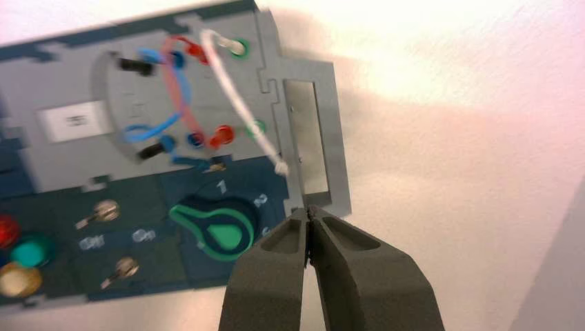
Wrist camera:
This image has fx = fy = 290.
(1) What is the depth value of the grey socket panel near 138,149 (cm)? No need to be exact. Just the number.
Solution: 22
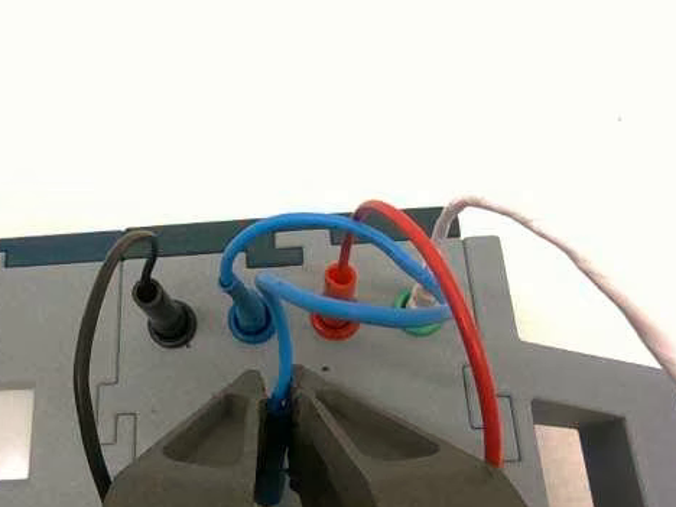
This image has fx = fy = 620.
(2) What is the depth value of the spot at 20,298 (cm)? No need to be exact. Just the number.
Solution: 17
